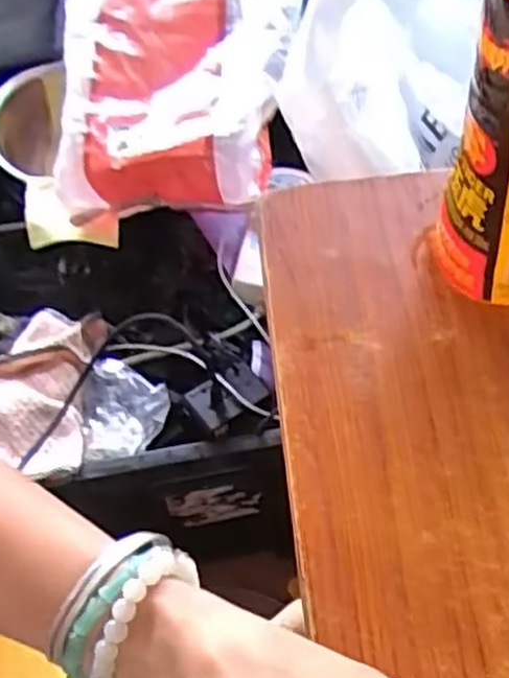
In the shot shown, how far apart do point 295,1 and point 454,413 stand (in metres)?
0.591

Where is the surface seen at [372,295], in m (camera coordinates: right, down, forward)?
(0.063, -0.022, 0.405)

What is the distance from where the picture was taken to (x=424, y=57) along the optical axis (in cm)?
69.1

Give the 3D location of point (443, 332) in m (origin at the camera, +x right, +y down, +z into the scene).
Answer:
(0.097, -0.003, 0.387)

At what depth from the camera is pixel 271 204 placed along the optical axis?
1.460 ft

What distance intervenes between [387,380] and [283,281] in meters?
0.086

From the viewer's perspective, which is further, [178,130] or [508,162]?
[178,130]

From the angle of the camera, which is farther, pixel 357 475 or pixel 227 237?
pixel 227 237

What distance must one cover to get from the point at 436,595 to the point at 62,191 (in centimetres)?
62.5

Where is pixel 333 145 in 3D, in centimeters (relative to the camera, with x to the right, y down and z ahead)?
(5.3, -12.3, 51.5)

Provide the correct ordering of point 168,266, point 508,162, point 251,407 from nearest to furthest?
point 508,162, point 251,407, point 168,266

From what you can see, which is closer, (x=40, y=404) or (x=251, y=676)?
(x=251, y=676)

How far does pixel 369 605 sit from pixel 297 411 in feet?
0.333

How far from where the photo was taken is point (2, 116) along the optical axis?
0.921 meters

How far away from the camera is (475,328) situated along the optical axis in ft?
1.271

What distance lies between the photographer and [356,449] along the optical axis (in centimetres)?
35.1

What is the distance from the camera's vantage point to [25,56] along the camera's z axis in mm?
1158

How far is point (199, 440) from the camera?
68.5cm

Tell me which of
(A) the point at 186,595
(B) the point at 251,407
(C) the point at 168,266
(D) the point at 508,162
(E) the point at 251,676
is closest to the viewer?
(E) the point at 251,676

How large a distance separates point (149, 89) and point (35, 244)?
201 mm

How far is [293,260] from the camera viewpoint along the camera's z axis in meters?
0.429

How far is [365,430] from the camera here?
357 mm

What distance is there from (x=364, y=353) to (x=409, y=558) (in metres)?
0.110
